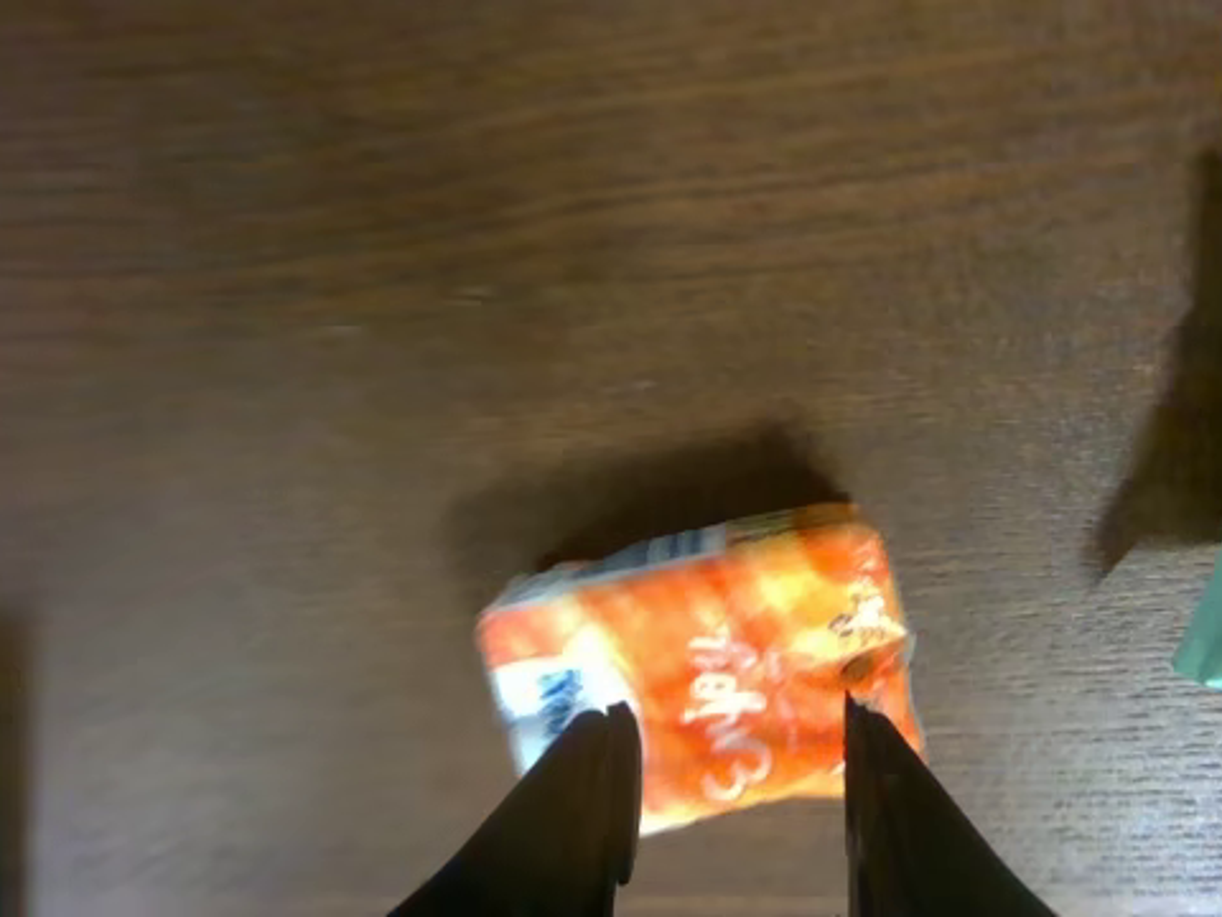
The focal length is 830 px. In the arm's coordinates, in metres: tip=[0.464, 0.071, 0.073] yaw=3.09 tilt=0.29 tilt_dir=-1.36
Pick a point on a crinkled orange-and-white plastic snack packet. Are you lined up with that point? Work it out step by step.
Crinkled orange-and-white plastic snack packet: pixel (721, 627)
Spot straight below the gripper: (742, 610)
Offset right in the image ≈ -0.003 m
Offset up in the image ≈ -0.003 m
Image right, in the arm's axes = (cos(yaw), sin(yaw)) = (cos(3.09), sin(3.09)) = (-0.999, 0.052)
Image up, in the arm's axes = (-sin(yaw), cos(yaw)) = (-0.052, -0.999)
Move = offset right × image right + offset up × image up = -0.003 × (-0.999, 0.052) + (-0.003) × (-0.052, -0.999) = (0.003, 0.003) m
New position = tip + move = (0.464, 0.071) + (0.003, 0.003) = (0.467, 0.074) m
Length of the move = √(0.003² + 0.003²) = 0.004 m
Lined up (within 0.02 m)? 0.004 < 0.02, so yes
